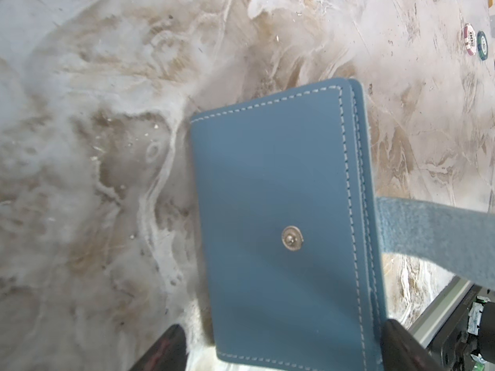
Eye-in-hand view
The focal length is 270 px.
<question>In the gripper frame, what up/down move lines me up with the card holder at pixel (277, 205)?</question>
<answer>0.036 metres up</answer>
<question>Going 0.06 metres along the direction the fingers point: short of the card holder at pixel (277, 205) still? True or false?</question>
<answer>False</answer>
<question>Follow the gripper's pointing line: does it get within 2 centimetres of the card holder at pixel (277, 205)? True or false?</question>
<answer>False</answer>
